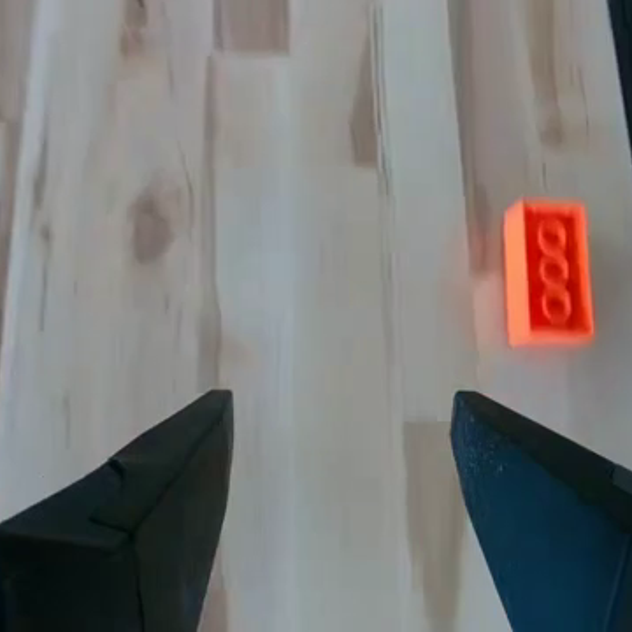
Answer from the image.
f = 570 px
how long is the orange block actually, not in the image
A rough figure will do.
Maybe 0.07 metres.
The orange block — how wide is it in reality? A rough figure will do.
Looks like 0.04 metres.
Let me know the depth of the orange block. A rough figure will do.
Somewhere near 0.27 metres.
